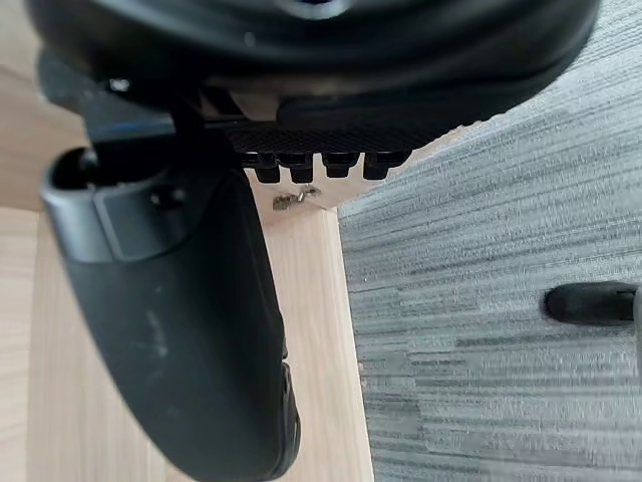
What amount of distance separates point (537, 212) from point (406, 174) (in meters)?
0.251

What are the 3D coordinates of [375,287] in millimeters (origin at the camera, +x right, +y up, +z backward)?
(110, -97, -671)

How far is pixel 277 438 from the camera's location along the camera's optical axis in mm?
80

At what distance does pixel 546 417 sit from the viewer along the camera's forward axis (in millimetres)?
489

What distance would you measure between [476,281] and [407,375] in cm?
23.2

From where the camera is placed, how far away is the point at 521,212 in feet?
1.770

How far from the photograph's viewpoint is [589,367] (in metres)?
0.468

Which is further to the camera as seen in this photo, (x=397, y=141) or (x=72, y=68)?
(x=397, y=141)

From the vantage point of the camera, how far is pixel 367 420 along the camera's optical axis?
0.649 m

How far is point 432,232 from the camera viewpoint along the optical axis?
618mm

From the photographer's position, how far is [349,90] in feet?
0.167

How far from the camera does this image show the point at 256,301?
65 mm

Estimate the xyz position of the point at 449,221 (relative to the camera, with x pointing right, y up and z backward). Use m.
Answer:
(0.246, 0.045, -0.603)

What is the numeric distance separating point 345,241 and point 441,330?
0.282 metres

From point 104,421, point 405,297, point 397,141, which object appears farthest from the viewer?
point 405,297

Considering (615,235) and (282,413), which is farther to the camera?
(615,235)

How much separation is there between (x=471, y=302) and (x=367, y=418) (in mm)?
330

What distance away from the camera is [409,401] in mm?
607

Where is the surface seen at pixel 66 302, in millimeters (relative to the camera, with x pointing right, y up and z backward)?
(-304, -69, -357)

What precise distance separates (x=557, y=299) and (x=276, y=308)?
0.571 m

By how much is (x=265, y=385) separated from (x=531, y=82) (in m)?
0.080

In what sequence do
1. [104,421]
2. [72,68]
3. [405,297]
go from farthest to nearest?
1. [405,297]
2. [104,421]
3. [72,68]

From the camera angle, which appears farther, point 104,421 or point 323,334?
point 323,334
